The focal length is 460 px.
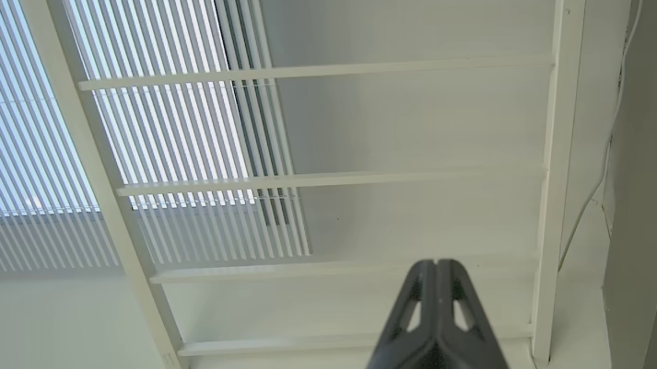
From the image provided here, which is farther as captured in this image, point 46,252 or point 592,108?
point 46,252

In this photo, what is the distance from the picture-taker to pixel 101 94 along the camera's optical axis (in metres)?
0.97

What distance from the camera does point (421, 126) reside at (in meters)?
1.04

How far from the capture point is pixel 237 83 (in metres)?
0.92

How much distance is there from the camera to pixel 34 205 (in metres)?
1.35

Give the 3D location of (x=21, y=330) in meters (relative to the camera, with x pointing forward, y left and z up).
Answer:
(1.304, 0.801, -0.389)

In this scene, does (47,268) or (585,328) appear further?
(47,268)

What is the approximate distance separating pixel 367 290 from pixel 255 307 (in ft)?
0.90

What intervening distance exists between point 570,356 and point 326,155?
74.2 centimetres

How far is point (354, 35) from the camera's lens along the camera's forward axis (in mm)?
990

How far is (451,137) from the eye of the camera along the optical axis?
1.03 meters

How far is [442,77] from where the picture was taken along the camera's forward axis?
38.90 inches

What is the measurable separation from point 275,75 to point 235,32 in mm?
123

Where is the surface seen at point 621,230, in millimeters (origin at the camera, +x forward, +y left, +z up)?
(848, -610, -91)

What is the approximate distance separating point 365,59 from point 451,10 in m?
0.21

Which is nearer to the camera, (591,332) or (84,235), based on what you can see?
(591,332)

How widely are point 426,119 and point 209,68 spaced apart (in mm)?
452

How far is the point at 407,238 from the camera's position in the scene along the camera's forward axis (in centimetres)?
111.7

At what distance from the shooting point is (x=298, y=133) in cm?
109.2

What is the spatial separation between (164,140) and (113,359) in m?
0.61

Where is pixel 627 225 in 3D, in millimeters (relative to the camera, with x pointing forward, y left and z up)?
(820, -605, -79)
